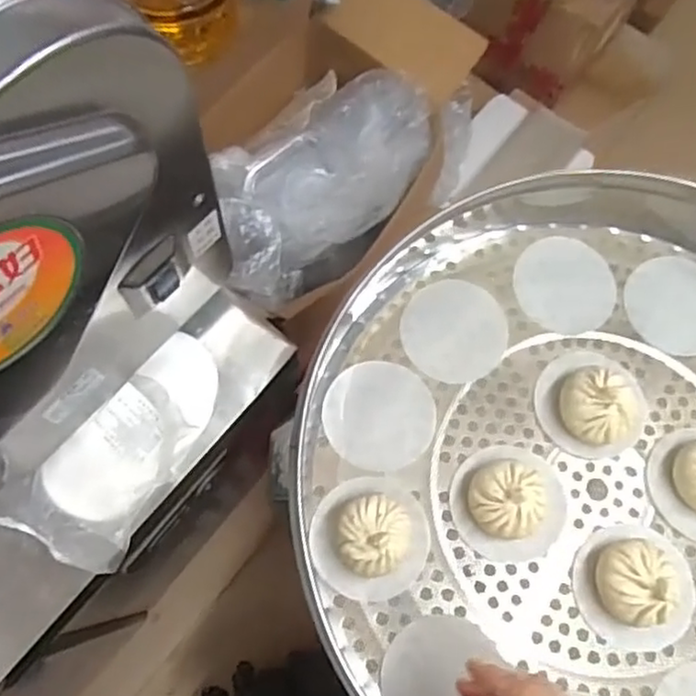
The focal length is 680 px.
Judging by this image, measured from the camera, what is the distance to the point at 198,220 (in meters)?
0.469

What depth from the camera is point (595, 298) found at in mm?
630

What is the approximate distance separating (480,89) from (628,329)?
963 mm

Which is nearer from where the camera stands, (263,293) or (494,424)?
(494,424)

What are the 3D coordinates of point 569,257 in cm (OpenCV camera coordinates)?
(21.1, -8.6, 64.3)

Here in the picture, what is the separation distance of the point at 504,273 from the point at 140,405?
347 mm

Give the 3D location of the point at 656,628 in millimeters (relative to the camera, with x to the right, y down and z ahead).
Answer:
(245, 223, 537)

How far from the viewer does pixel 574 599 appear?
546mm

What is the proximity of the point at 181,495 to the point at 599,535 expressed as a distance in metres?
0.424

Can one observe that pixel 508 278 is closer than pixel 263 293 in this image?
Yes

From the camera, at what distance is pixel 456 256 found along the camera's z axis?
0.637 meters

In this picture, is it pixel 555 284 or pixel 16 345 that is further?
pixel 555 284

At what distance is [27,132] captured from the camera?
11.61 inches

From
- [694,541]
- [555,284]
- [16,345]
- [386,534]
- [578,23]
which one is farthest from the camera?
[578,23]

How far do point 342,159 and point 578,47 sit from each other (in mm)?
563

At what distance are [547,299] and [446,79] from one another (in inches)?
17.85

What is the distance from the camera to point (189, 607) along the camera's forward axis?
48.35 inches

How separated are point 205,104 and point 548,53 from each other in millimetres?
672

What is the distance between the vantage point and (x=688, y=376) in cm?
61.1

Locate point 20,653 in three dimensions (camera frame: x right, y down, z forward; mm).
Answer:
(-252, 235, 520)

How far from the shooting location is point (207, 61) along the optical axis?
2.853 ft

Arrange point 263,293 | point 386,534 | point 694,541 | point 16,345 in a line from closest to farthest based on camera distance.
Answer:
point 16,345 → point 386,534 → point 694,541 → point 263,293

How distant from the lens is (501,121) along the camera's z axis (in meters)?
1.269
